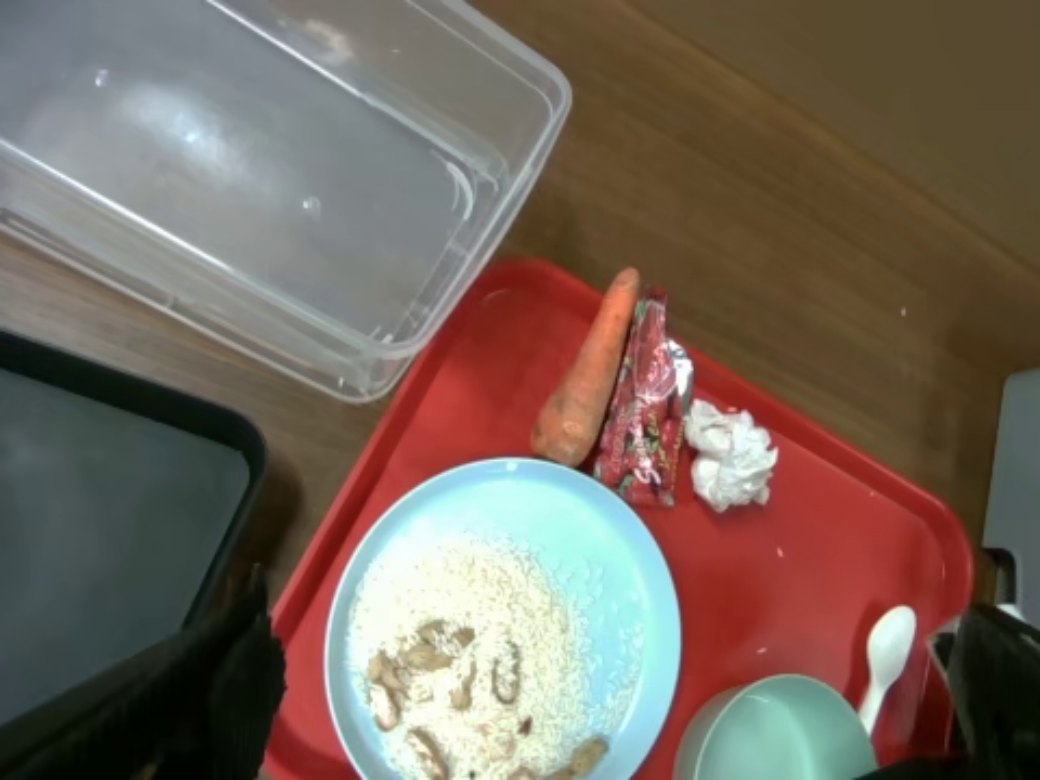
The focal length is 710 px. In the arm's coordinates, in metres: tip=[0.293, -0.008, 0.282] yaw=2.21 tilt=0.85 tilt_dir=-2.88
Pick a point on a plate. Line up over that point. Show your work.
Plate: pixel (525, 501)
Spot straight below the gripper: (387, 627)
Offset right in the image ≈ 0.066 m
Offset up in the image ≈ 0.067 m
Image right, in the arm's axes = (cos(yaw), sin(yaw)) = (cos(2.21), sin(2.21)) = (-0.597, 0.803)
Image up, in the arm's axes = (-sin(yaw), cos(yaw)) = (-0.803, -0.597)
Move = offset right × image right + offset up × image up = 0.066 × (-0.597, 0.803) + 0.067 × (-0.803, -0.597) = (-0.093, 0.013) m
New position = tip + move = (0.293, -0.008) + (-0.093, 0.013) = (0.200, 0.005) m
Length of the move = √((-0.093)² + 0.013²) = 0.094 m
Already lined up (within 0.02 m)? 0.094 ≥ 0.02, so no
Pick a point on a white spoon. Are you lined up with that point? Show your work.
White spoon: pixel (891, 635)
Spot straight below the gripper: (387, 627)
Offset right in the image ≈ 0.319 m
Offset up in the image ≈ -0.003 m
Image right, in the arm's axes = (cos(yaw), sin(yaw)) = (cos(2.21), sin(2.21)) = (-0.597, 0.803)
Image up, in the arm's axes = (-sin(yaw), cos(yaw)) = (-0.803, -0.597)
Move = offset right × image right + offset up × image up = 0.319 × (-0.597, 0.803) + (-0.003) × (-0.803, -0.597) = (-0.188, 0.258) m
New position = tip + move = (0.293, -0.008) + (-0.188, 0.258) = (0.105, 0.250) m
Length of the move = √((-0.188)² + 0.258²) = 0.319 m
Lined up (within 0.02 m)? 0.319 ≥ 0.02, so no
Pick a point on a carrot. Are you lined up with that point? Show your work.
Carrot: pixel (564, 436)
Spot straight below the gripper: (387, 627)
Offset right in the image ≈ 0.079 m
Offset up in the image ≈ 0.100 m
Image right, in the arm's axes = (cos(yaw), sin(yaw)) = (cos(2.21), sin(2.21)) = (-0.597, 0.803)
Image up, in the arm's axes = (-sin(yaw), cos(yaw)) = (-0.803, -0.597)
Move = offset right × image right + offset up × image up = 0.079 × (-0.597, 0.803) + 0.100 × (-0.803, -0.597) = (-0.127, 0.004) m
New position = tip + move = (0.293, -0.008) + (-0.127, 0.004) = (0.166, -0.004) m
Length of the move = √((-0.127)² + 0.004²) = 0.127 m
Lined up (within 0.02 m)? 0.127 ≥ 0.02, so no
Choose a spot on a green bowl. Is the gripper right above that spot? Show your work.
Green bowl: pixel (776, 729)
Spot straight below the gripper: (387, 627)
Offset right in the image ≈ 0.227 m
Offset up in the image ≈ -0.055 m
Image right, in the arm's axes = (cos(yaw), sin(yaw)) = (cos(2.21), sin(2.21)) = (-0.597, 0.803)
Image up, in the arm's axes = (-sin(yaw), cos(yaw)) = (-0.803, -0.597)
Move = offset right × image right + offset up × image up = 0.227 × (-0.597, 0.803) + (-0.055) × (-0.803, -0.597) = (-0.091, 0.215) m
New position = tip + move = (0.293, -0.008) + (-0.091, 0.215) = (0.202, 0.207) m
Length of the move = √((-0.091)² + 0.215²) = 0.233 m
Lined up (within 0.02 m)? 0.233 ≥ 0.02, so no
